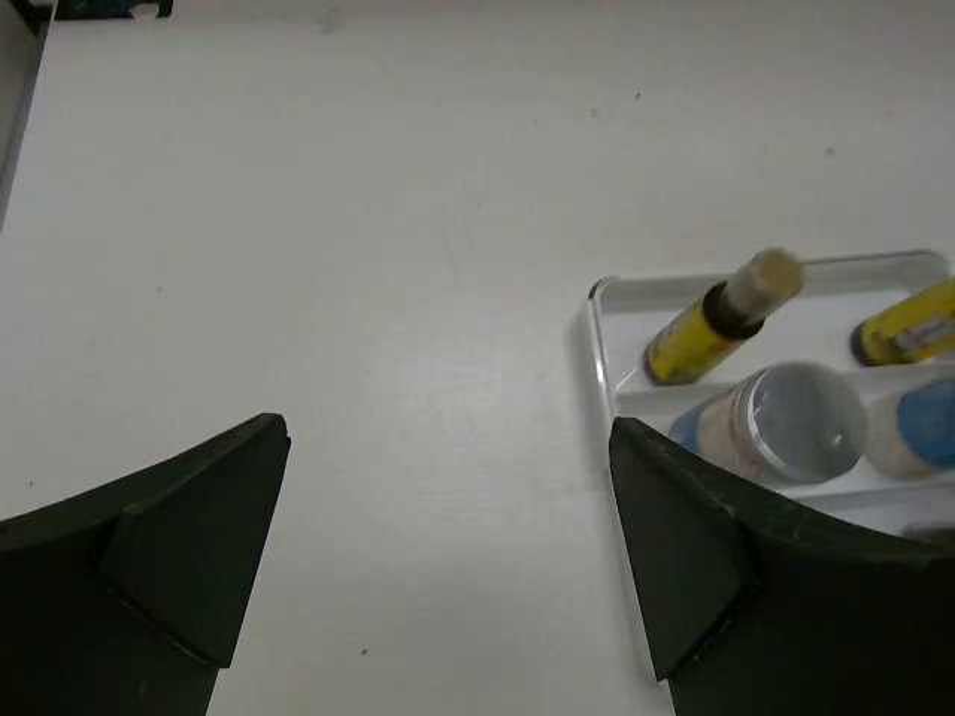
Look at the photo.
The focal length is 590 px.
Query: tcp to the yellow bottle at [910, 331] along the approach axis, how far
Measure in cm. Leave out the unit.
Result: 17.8
Query: tcp to the tray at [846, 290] along the approach axis, how far
Measure in cm. Leave out the unit.
Result: 25.1
Query: Is the tray right of the gripper or left of it?
Result: right
Query: Gripper needs to go left or right to reach the yellow bottle at [910, 331]?
Result: right
